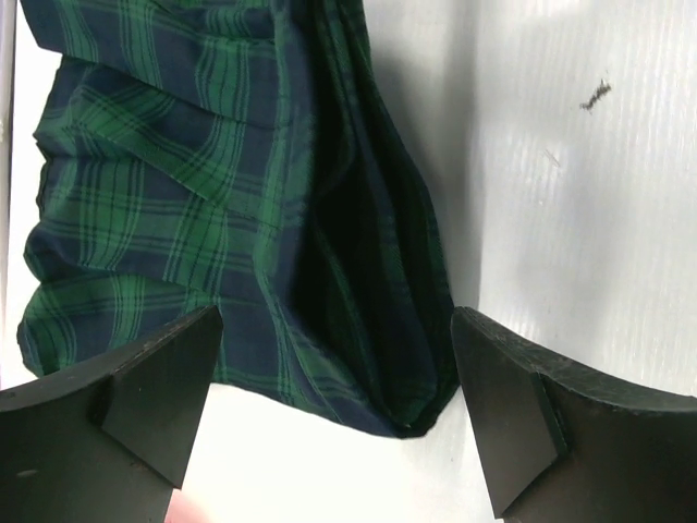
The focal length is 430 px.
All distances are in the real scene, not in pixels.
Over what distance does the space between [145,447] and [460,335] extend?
0.097 meters

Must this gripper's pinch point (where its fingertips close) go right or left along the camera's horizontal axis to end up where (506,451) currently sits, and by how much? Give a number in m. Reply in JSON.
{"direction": "right", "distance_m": 0.043}

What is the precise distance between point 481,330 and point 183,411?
8.7 centimetres

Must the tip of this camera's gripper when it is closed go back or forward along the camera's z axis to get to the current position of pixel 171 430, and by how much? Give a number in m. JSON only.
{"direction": "back", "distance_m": 0.038}

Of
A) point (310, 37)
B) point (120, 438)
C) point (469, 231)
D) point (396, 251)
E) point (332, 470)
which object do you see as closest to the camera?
point (120, 438)

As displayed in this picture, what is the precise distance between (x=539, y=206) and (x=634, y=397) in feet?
0.416

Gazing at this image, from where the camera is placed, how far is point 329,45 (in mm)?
147

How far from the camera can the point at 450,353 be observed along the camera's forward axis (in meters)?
0.181

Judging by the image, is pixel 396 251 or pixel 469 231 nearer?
pixel 396 251

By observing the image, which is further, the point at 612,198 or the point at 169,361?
the point at 612,198

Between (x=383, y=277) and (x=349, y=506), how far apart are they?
0.143m

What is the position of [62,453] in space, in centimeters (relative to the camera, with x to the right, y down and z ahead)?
(-4.8, 3.1, 7.0)

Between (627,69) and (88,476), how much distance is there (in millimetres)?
212

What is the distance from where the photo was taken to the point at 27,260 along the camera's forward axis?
29.0cm

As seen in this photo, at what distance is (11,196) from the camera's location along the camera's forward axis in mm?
498

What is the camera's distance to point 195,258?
0.253 metres

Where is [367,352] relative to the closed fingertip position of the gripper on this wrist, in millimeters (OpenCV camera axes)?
(12, 18, 22)

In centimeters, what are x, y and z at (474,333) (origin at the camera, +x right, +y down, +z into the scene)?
(3.6, 2.0, 12.6)

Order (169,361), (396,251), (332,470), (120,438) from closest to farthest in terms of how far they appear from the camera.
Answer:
(120,438) < (169,361) < (396,251) < (332,470)

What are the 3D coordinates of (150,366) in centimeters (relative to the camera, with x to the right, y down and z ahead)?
(-4.8, 2.3, 10.0)

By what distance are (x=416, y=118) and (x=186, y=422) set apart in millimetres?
170

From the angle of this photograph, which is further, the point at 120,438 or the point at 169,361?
the point at 169,361

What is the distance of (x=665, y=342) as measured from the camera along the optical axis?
6.18 inches

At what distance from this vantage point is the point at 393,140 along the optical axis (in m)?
0.170

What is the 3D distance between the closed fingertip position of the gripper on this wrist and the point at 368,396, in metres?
0.039

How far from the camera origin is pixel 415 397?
179 mm

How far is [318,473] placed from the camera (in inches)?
9.76
